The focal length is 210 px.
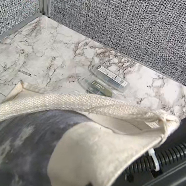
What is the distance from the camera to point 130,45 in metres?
0.768

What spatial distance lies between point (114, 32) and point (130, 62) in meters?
0.123

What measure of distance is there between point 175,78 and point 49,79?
46.6cm

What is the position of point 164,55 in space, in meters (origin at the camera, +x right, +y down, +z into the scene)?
(0.256, -0.130, 0.736)

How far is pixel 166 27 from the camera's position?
2.223 feet

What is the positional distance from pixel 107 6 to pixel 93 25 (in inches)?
3.73

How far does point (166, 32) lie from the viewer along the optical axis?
685 millimetres

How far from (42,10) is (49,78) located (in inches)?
14.04

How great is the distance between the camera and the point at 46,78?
1.970ft

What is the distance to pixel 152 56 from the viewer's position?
757 millimetres

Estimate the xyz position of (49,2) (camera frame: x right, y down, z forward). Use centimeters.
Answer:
(-17.1, -34.0, 79.0)

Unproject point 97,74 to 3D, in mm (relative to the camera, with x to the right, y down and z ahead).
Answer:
(16, -57, 664)

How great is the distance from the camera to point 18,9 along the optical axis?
0.689 metres

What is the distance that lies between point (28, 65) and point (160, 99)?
0.425 meters

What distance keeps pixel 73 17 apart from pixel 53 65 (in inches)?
10.20

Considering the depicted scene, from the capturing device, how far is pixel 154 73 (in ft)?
2.429

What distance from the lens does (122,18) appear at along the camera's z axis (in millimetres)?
722

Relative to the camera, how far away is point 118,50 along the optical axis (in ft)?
2.639
